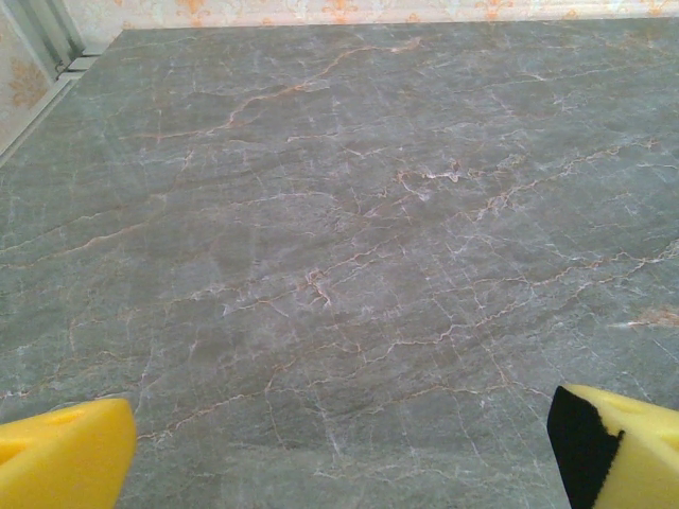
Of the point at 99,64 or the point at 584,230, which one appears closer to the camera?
the point at 584,230

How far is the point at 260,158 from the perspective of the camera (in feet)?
0.885

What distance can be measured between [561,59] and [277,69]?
228 mm

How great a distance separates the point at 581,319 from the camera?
18.5 cm

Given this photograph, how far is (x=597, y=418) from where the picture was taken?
0.079m

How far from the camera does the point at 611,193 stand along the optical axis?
0.233m

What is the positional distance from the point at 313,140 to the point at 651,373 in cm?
21.9

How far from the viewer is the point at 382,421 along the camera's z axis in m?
0.162

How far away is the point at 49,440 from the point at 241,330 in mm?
120

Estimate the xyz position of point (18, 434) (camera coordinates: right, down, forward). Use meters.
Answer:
(-0.055, 0.031, 0.073)

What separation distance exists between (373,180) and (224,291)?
0.359ft

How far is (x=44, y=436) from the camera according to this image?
0.072 m

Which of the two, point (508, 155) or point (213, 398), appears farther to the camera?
point (508, 155)

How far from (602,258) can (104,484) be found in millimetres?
221

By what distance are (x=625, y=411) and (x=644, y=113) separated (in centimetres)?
28.3

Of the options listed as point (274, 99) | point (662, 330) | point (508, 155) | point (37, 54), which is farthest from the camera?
point (37, 54)

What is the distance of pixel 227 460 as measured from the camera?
0.156 meters

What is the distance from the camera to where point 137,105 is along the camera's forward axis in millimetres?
320

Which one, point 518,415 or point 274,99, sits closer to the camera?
point 518,415

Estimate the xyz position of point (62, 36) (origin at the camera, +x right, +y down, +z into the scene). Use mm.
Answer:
(-273, -220, 415)

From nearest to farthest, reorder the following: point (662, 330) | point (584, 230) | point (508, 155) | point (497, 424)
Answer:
point (497, 424) → point (662, 330) → point (584, 230) → point (508, 155)

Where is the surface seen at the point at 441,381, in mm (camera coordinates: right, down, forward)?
(44, 52, 171)

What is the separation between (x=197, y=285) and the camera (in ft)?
0.683
